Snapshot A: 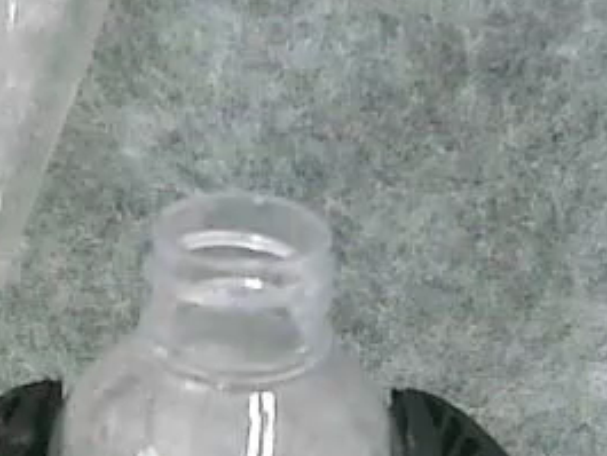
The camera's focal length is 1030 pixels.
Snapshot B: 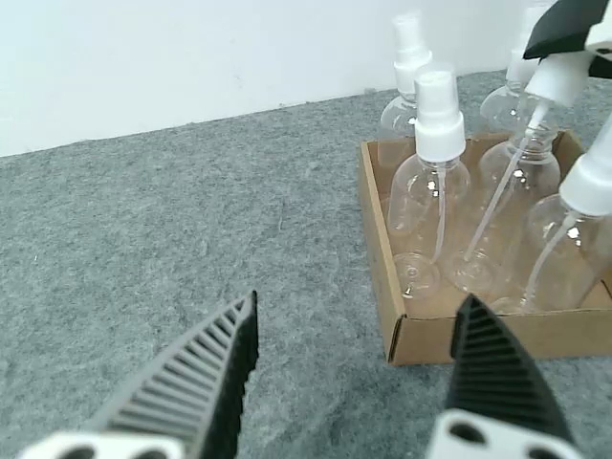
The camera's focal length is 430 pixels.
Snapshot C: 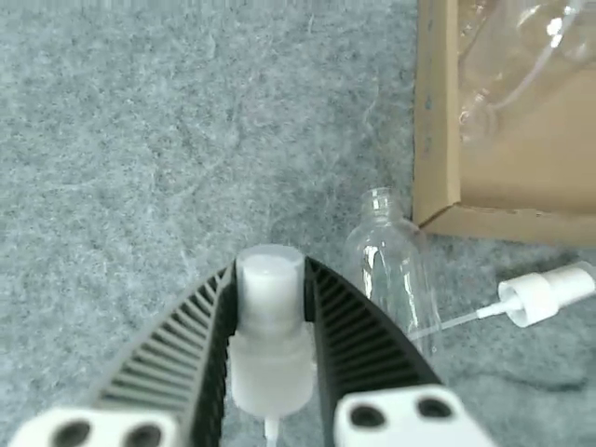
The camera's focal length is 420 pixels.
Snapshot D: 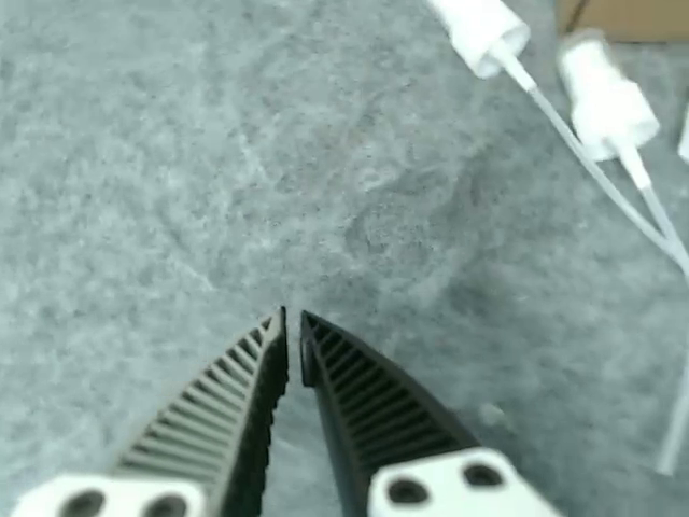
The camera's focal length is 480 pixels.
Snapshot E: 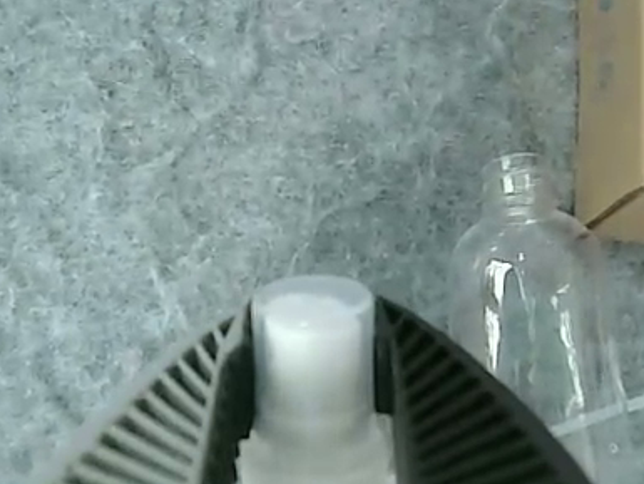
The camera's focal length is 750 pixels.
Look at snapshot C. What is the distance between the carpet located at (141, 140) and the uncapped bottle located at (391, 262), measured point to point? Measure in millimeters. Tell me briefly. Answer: About 167 mm, straight-line.
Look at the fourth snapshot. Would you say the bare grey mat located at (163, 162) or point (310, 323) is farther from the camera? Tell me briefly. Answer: It's the bare grey mat located at (163, 162).
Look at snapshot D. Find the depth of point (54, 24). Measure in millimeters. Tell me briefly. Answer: That's 190 mm.
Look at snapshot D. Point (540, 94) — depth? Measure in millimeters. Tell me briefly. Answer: I'd estimate 160 mm.
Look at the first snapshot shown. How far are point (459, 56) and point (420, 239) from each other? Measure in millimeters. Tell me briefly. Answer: Just about 35 mm.
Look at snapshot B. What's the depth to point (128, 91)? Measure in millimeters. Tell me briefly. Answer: Looks like 525 mm.
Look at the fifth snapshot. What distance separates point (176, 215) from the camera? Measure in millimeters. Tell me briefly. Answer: It's roughly 253 mm from the lens.
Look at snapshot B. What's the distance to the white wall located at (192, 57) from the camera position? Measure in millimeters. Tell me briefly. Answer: Depth: 512 mm.
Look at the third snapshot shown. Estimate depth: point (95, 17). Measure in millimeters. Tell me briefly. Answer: Its depth is about 285 mm.
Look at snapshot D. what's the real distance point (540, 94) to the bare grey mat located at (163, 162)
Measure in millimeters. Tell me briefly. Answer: Roughly 129 mm in a straight line.
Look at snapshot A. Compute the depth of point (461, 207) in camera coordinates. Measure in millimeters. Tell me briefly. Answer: 197 mm, roughly.
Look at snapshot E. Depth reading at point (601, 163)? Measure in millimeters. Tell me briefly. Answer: 223 mm.
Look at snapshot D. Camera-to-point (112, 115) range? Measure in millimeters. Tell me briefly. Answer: Depth: 176 mm.
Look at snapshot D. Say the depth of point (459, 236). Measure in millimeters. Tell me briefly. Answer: Roughly 151 mm.
